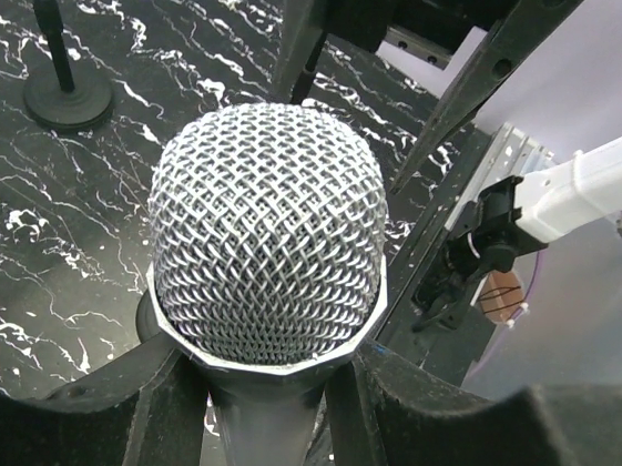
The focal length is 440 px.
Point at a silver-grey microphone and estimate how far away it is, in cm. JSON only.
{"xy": [266, 276], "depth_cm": 7.6}
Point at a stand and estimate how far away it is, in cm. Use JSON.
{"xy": [70, 99], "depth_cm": 54.5}
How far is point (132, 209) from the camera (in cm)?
52.6
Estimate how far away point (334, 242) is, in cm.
7.7
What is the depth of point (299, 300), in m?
0.080
